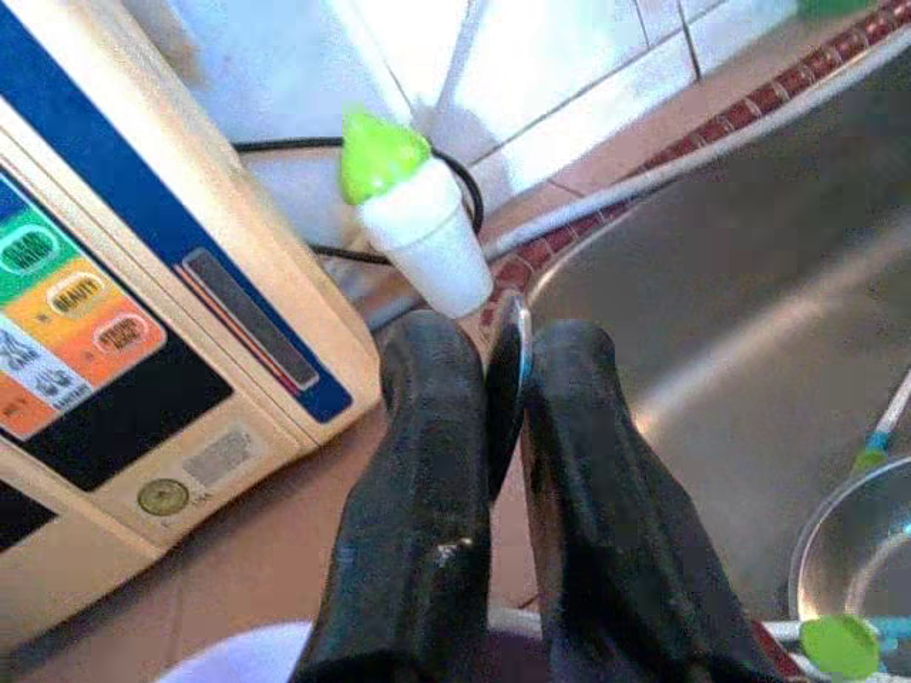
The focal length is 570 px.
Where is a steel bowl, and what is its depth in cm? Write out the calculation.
Pixel: (851, 555)
Edge pixels: (849, 480), (849, 612)
Apparent span = 612 − 480 = 132 px
Real span ≈ 6.1 cm
Depth = focal length × real span ÷ apparent span = 570 × 6.1 ÷ 132 = 26.3 cm
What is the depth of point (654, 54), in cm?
39.1
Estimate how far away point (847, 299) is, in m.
0.371
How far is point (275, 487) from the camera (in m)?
0.277
